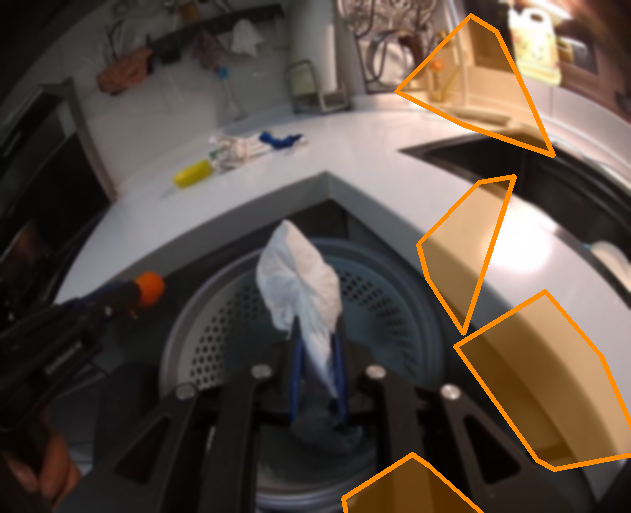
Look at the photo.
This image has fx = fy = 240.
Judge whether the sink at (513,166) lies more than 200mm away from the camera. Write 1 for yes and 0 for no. 1
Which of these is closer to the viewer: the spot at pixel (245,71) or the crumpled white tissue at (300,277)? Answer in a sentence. Checking the spot at pixel (245,71) against the crumpled white tissue at (300,277), the one with less depth is the crumpled white tissue at (300,277).
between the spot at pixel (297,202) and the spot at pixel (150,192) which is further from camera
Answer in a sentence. Depth comparison of the spot at pixel (297,202) and the spot at pixel (150,192): the farther is the spot at pixel (150,192).
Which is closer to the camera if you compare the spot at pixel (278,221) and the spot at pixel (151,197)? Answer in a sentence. Checking the spot at pixel (278,221) against the spot at pixel (151,197), the one with less depth is the spot at pixel (278,221).
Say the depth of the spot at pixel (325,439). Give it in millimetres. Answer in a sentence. The range from the camera to the spot at pixel (325,439) is 305mm.
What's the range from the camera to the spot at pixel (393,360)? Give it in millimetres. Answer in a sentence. From where the picture was taken, the spot at pixel (393,360) is about 270mm away.
